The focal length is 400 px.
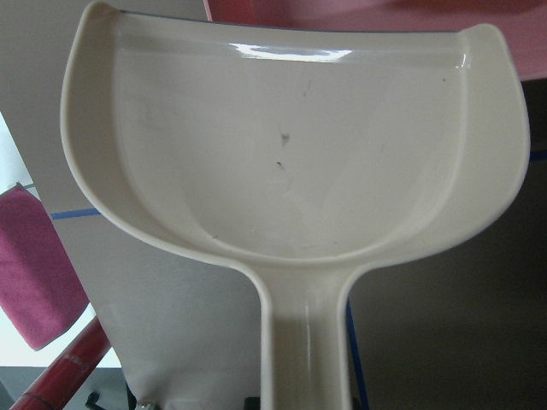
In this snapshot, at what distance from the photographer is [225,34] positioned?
0.243 metres

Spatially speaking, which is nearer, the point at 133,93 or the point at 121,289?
the point at 133,93

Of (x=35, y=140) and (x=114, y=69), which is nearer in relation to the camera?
(x=114, y=69)

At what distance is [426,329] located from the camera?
50.0 cm

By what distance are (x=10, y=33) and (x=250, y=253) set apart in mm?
463

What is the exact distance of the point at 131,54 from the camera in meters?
0.240

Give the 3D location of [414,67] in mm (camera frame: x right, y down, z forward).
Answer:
(88, -88, 248)

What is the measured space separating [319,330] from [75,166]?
0.427 feet

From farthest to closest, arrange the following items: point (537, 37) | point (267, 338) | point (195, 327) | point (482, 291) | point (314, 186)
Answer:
point (195, 327) > point (482, 291) > point (537, 37) > point (314, 186) > point (267, 338)

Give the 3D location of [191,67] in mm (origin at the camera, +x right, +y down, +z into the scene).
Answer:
(-50, -86, 244)

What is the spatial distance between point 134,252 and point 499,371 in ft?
1.656

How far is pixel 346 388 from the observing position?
14.2 centimetres

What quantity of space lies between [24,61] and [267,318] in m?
0.493

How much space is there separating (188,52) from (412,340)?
442 mm

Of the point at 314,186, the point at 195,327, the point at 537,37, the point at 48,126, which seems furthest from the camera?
the point at 195,327

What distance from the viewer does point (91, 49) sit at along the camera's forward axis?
0.224 meters

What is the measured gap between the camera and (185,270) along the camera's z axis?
1.801ft

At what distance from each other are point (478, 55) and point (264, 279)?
19.6cm

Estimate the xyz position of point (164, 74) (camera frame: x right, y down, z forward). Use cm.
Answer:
(-6.7, -8.1, 24.2)

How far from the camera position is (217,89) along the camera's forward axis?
9.57 inches

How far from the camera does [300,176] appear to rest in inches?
9.01

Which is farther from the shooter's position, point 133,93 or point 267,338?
point 133,93

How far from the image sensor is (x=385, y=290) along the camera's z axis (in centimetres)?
49.1
